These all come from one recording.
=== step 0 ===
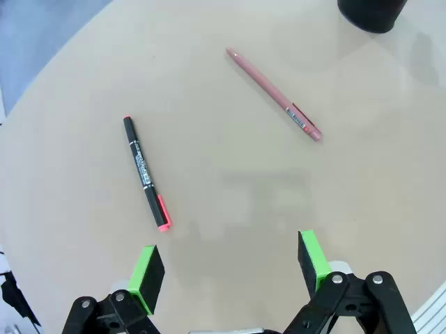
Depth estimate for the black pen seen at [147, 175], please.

The distance from the camera to the black pen seen at [147, 175] comes out to 260 millimetres.

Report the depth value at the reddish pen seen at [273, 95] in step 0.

The camera is separated from the reddish pen seen at [273, 95] in step 0 by 254 millimetres.

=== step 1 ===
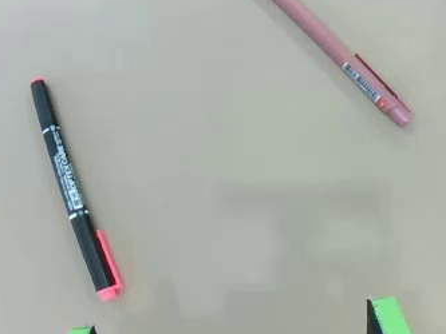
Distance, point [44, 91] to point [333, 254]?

In the real scene, point [44, 91] and point [333, 254] are separated by 189 millimetres, point to point.

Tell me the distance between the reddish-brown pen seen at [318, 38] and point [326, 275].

Measured in 3D, the distance from the reddish-brown pen seen at [318, 38] to point [326, 275] is 128 millimetres.

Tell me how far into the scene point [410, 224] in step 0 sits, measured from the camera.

From the lens, point [410, 224] in step 0 is about 219 millimetres away.

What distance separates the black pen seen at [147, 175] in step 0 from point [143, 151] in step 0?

A string stretched from the black pen seen at [147, 175] in step 0 to point [143, 151] in step 0 would measure 30 millimetres.

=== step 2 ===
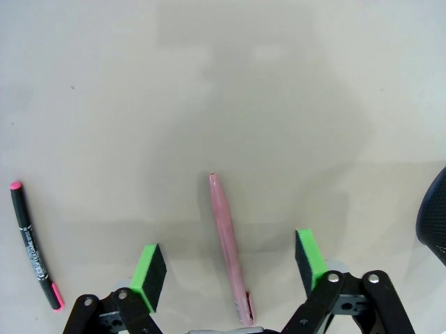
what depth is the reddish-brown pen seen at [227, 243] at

Judging by eye, the reddish-brown pen seen at [227, 243] is 151 millimetres from the camera.

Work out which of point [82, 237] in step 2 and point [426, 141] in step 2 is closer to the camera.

Between point [82, 237] in step 2 and point [426, 141] in step 2, the one that comes first in depth is point [426, 141] in step 2.

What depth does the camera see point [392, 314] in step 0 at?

The distance between the lens and point [392, 314] in step 0 is 69 millimetres.

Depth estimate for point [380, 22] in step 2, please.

Point [380, 22] in step 2 has a depth from the camera of 104 millimetres.

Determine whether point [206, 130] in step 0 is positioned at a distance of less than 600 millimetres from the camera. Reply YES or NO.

YES

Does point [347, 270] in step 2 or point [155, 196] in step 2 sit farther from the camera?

From the camera's viewpoint, the farther of point [347, 270] in step 2 and point [155, 196] in step 2 is point [155, 196] in step 2.

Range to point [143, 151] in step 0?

The distance between the lens and point [143, 151] in step 0 is 273 millimetres.

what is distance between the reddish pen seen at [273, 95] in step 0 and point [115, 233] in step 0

Straight-line distance, the reddish pen seen at [273, 95] in step 0 to point [115, 233] in step 0: 235 millimetres.

